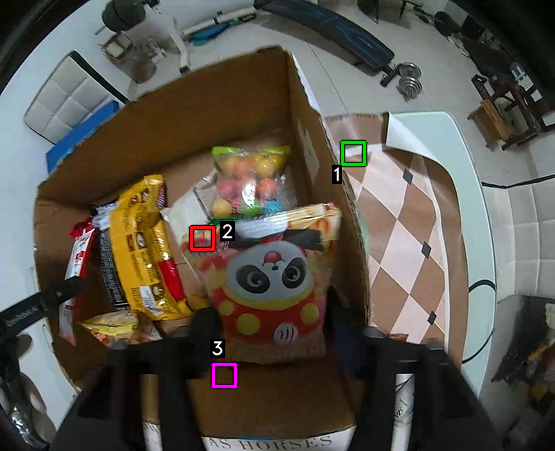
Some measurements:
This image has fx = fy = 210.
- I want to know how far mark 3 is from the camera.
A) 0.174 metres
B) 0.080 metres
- A) 0.174 metres
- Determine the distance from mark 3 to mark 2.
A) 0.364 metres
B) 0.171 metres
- B) 0.171 metres
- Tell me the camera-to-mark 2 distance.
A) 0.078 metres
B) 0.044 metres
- A) 0.078 metres
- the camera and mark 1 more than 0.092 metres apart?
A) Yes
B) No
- A) Yes
